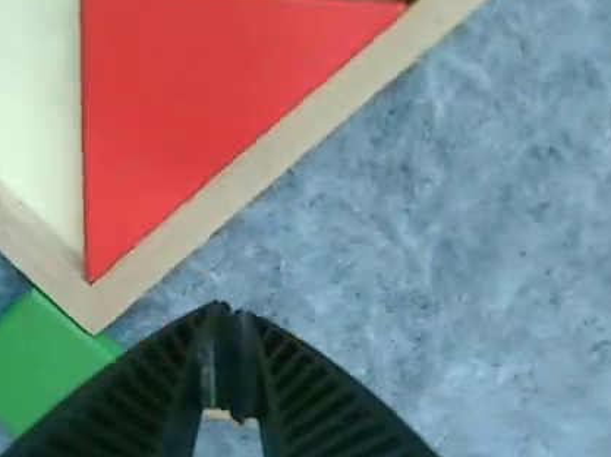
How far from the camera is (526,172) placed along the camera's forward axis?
162 millimetres

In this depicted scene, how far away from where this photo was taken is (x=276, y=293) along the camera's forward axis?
170mm

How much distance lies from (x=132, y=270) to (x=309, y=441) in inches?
3.11

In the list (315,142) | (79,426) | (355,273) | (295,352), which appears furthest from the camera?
(355,273)

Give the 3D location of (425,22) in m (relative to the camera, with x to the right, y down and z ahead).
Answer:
(0.026, -0.044, 0.141)

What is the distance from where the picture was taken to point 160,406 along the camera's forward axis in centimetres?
9.6

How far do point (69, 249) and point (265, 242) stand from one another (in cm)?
4.8

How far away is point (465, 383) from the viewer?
0.587 feet

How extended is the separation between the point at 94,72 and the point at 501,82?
0.092m

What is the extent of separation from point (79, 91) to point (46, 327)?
0.058 m

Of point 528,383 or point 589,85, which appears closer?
point 589,85

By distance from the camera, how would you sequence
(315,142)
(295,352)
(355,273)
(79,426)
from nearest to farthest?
(79,426)
(295,352)
(315,142)
(355,273)

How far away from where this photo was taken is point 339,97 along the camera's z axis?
0.145 meters

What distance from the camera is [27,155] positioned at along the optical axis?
6.03 inches

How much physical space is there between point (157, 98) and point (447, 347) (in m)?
0.097

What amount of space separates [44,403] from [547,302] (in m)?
0.130

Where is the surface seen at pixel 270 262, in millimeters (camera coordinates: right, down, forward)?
(-9, 9, 167)

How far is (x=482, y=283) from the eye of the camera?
17.0cm

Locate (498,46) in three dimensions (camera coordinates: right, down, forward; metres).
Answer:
(0.044, -0.042, 0.152)

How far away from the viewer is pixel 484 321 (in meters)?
0.173

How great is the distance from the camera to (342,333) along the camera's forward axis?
0.570 ft

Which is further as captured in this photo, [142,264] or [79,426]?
[142,264]
